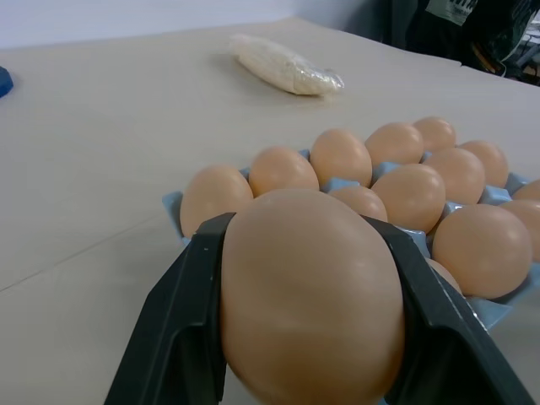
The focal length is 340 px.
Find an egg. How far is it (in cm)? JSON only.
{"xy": [314, 320], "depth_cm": 5.9}
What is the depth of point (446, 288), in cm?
6.3
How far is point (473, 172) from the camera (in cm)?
20.3
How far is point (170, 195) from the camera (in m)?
0.184
